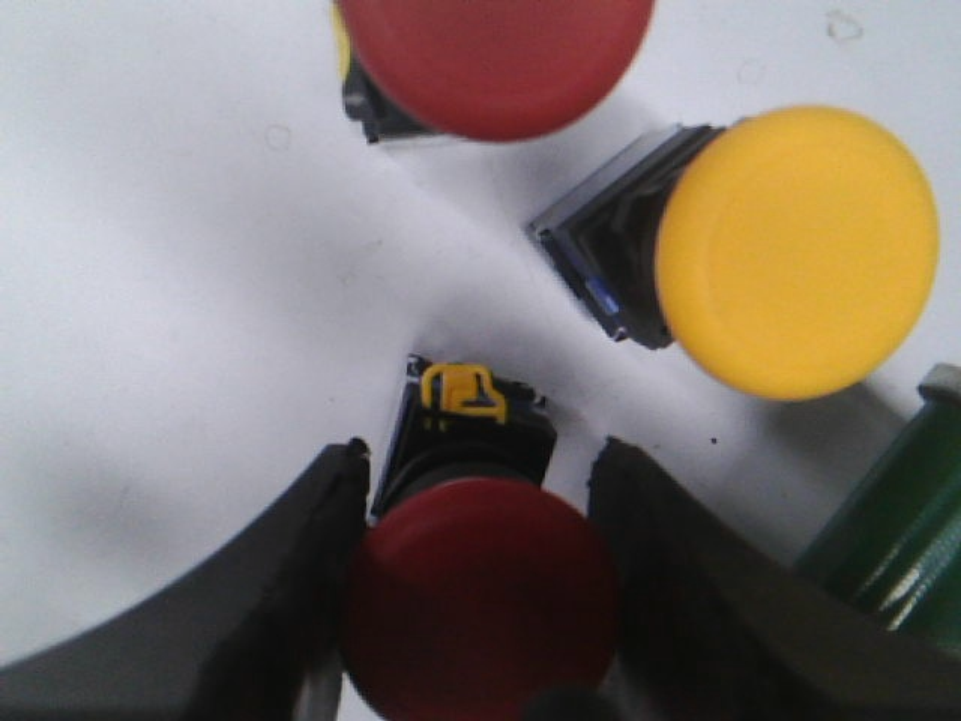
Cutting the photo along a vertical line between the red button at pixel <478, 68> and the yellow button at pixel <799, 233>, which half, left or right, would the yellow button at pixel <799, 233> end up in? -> right
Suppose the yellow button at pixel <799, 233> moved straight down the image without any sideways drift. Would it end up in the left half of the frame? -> no
